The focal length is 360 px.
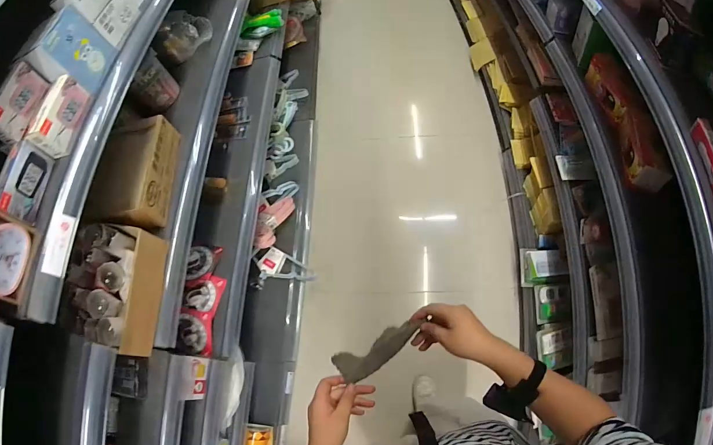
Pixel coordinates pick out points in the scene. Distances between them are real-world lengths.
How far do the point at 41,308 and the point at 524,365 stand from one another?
0.661 metres

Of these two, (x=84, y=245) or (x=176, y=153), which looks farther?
(x=176, y=153)

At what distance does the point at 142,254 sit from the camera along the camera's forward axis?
1.967 feet

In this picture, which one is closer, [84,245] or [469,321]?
[469,321]

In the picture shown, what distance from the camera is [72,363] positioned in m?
0.423

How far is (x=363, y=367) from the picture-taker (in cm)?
49.0

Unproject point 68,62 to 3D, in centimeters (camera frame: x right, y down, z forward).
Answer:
(-46.7, -27.6, 40.4)

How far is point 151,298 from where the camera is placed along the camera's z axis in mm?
614

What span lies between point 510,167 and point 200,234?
50.30 inches

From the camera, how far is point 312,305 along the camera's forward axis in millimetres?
1485

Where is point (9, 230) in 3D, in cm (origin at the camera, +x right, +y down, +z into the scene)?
(-46.9, 1.6, 31.5)

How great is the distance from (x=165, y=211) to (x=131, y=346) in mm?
309

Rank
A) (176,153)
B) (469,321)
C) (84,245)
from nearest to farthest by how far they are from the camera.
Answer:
(469,321), (84,245), (176,153)

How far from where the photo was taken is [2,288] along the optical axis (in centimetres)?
30.3

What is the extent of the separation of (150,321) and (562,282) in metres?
1.340

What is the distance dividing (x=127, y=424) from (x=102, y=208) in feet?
1.698

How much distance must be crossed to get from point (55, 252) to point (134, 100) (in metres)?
0.533

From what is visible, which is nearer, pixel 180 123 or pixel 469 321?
pixel 469 321

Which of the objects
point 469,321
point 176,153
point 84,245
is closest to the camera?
point 469,321

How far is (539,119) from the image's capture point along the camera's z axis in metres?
1.135

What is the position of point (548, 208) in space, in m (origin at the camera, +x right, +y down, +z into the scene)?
(0.742, -0.047, 1.220)

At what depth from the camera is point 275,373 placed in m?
1.252

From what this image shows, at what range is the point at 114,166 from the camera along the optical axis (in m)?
0.703
